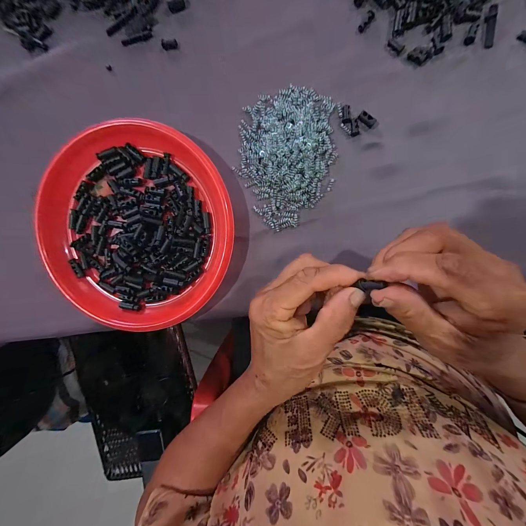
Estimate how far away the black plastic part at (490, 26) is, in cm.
21.7
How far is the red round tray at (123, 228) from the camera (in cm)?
26.7
